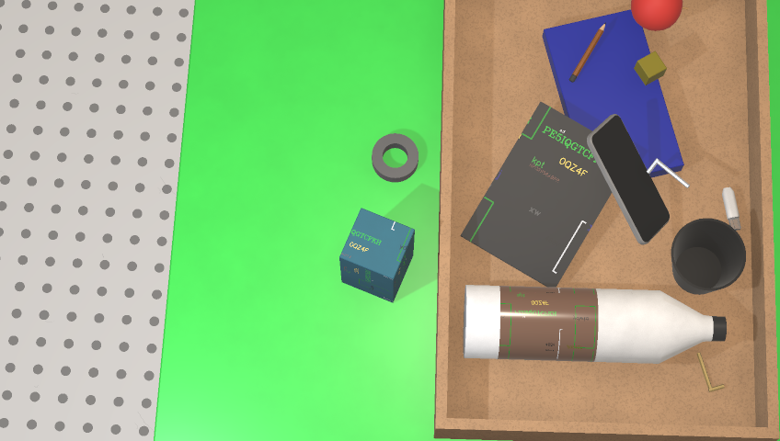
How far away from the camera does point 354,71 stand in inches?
90.61

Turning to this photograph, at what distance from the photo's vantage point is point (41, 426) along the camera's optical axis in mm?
2863

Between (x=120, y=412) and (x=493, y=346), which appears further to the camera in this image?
(x=120, y=412)

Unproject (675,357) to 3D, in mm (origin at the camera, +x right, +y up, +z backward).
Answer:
(348, -167, -2199)

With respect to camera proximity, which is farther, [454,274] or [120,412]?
[120,412]

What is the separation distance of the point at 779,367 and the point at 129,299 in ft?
3.775

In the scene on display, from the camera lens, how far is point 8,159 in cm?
298.3

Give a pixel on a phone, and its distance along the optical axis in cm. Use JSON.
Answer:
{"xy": [628, 178], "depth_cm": 219.1}

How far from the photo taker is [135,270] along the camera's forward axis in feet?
9.622

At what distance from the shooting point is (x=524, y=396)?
7.172 feet

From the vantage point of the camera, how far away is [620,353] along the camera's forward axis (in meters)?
2.133

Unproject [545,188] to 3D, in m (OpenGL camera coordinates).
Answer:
(0.192, 0.039, -2.220)

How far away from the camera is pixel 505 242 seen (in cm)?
221.4

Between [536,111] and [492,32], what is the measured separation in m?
0.142

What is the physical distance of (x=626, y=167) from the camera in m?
2.193

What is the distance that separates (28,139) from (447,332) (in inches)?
44.06

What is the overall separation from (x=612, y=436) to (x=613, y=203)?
30.5 cm

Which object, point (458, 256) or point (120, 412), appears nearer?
point (458, 256)

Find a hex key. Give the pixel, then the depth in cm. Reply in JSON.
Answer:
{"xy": [667, 170], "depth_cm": 220.5}
